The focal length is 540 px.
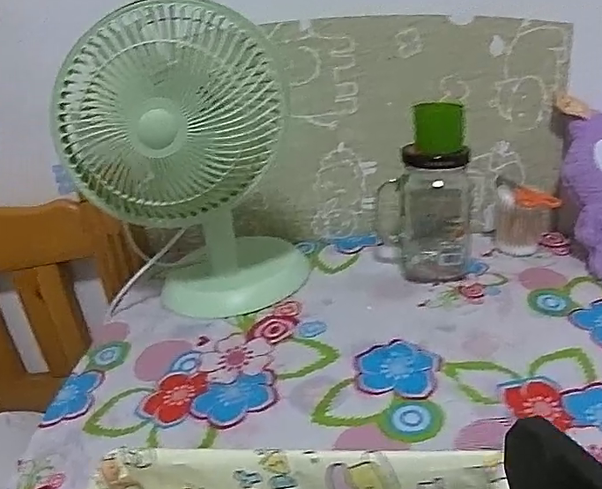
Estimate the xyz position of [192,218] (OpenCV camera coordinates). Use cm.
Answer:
(-10.3, -2.6, 51.2)

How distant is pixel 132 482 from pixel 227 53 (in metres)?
0.329

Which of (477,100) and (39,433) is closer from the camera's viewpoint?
(39,433)

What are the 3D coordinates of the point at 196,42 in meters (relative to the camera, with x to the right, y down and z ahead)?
(-0.090, -0.167, 0.420)

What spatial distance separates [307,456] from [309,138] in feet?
1.624

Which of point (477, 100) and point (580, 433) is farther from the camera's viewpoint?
point (477, 100)

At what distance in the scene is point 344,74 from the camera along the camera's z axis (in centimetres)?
63.4

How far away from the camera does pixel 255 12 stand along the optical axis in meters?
0.613

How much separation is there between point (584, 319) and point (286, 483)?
366 mm

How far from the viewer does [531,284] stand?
541 millimetres

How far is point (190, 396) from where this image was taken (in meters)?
0.442

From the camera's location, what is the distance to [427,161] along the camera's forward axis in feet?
1.706

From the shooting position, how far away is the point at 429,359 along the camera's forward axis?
43.9 cm

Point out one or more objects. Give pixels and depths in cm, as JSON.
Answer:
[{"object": "green desk fan", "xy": [174, 138], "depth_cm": 44.2}, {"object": "green lid", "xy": [440, 129], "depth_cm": 51.7}, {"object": "worktop", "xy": [443, 359], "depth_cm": 44.0}]

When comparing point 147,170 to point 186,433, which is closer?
point 186,433

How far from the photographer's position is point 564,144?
0.628m

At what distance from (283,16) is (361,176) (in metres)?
0.226

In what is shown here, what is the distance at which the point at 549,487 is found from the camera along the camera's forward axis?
74 mm
